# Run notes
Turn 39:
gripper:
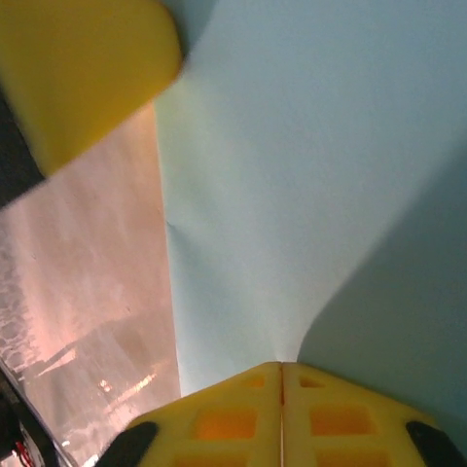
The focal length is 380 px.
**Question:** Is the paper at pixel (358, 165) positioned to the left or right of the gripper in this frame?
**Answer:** right

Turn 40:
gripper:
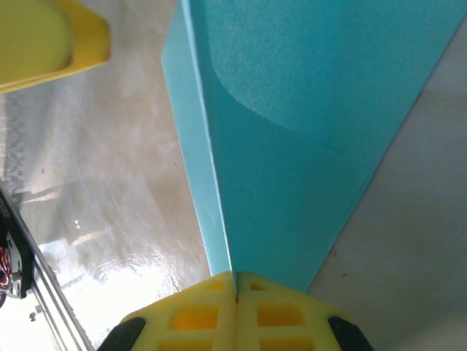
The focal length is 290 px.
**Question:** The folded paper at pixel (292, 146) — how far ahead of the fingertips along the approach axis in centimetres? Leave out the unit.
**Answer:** 1.9

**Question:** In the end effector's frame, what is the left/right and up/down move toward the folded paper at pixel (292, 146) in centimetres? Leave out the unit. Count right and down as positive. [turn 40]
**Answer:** [1.8, -4.2]

